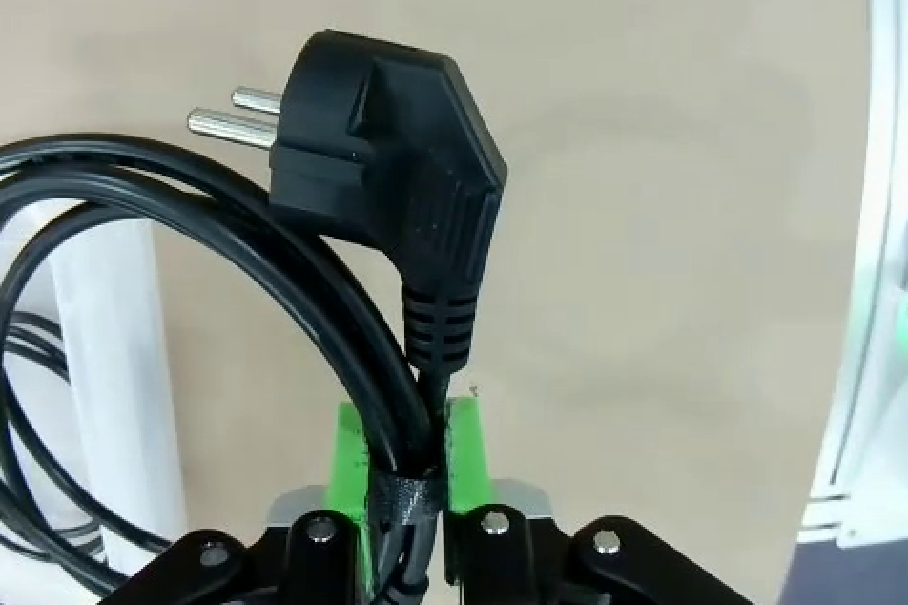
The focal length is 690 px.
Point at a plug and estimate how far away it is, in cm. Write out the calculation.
Location: (386, 163)
Edges: (332, 235), (474, 102)
Apparent size = sqrt((474 - 332)^2 + (235 - 102)^2) = 195 px
Actual size: about 3.4 cm
Distance from the camera = focal length * actual size / apparent size = 690 * 3.4 / 195 = 12.0 cm
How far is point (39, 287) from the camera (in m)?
0.336
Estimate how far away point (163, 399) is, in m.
0.339
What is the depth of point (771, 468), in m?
0.349
